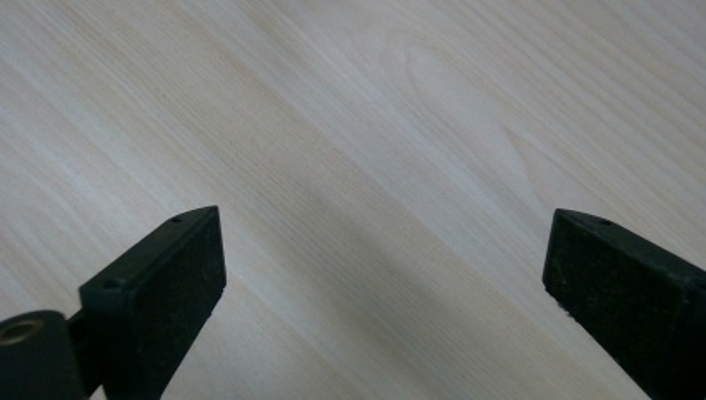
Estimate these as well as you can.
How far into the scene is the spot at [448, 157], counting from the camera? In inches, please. 7.7 inches
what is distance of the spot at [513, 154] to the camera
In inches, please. 7.8 inches
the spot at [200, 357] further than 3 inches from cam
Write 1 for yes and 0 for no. 1
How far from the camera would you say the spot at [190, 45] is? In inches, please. 7.7 inches
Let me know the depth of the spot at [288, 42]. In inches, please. 7.8 inches
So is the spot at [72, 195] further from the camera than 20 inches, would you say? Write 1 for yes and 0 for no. 0
